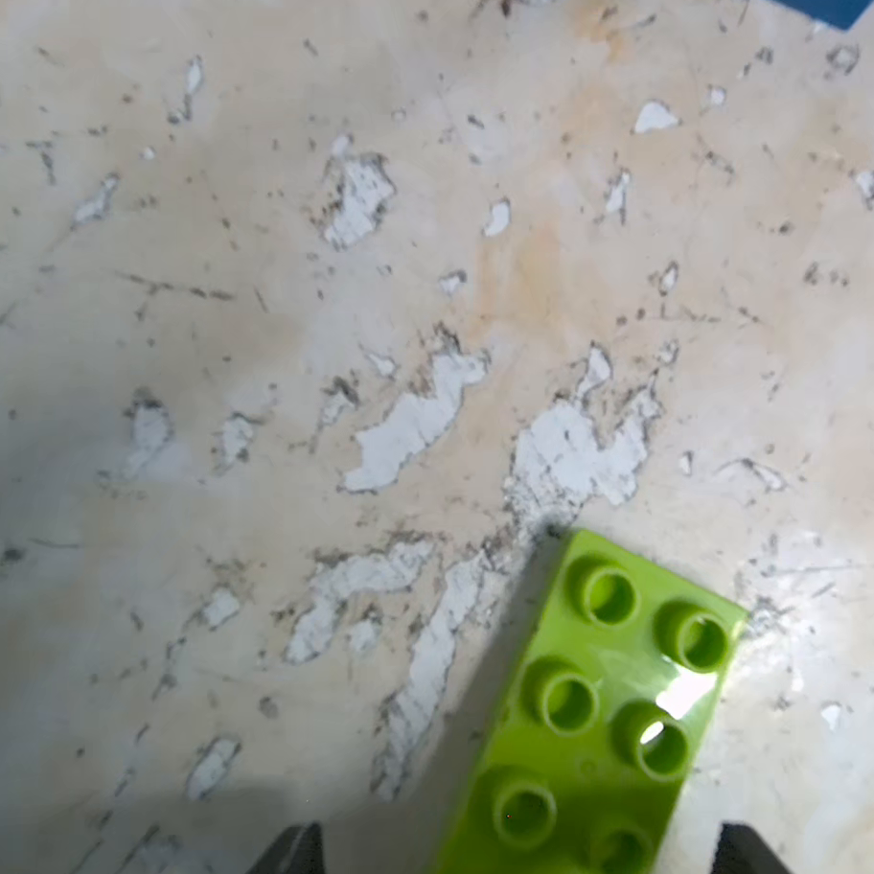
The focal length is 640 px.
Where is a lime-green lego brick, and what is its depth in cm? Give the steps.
Pixel: (543, 866)
Opposite edges: (491, 734), (673, 807)
Span in the image = √((673 - 491)² + (807 - 734)²) = 196 px
Real span ≈ 3.0 cm
Distance from the camera = focal length · real span / span in the image = 640 · 3.0 / 196 = 9.8 cm
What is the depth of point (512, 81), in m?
0.115
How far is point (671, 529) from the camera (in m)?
0.113
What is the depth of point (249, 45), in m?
0.110
